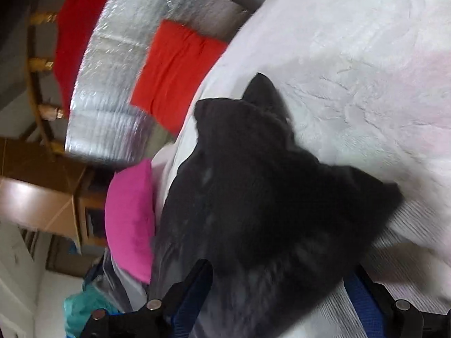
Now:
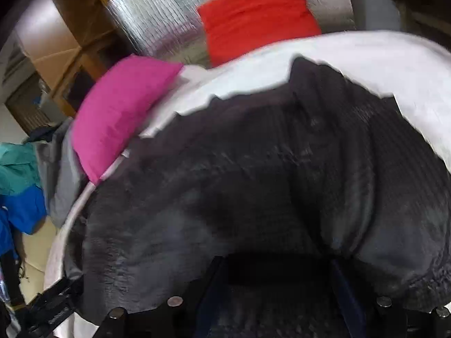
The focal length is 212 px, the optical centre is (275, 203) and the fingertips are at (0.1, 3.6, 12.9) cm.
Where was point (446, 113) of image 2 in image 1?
[329, 31]
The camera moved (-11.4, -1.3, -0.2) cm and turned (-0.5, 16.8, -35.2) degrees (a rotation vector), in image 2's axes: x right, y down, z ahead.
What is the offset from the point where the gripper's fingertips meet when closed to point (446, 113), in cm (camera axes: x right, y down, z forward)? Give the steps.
Match in image 1: (329, 31)
Lens distortion: too large to triangulate
Estimated depth ≈ 17.7 cm
Right of the camera ≈ 20.9 cm
Down from the camera ≈ -11.1 cm
Offset = (right, down, depth) - fingertips = (20.9, -11.1, 17.7) - (0.1, 3.6, 12.9) = (20.8, -14.7, 4.8) cm
Would the fingertips close on that exact spot? no
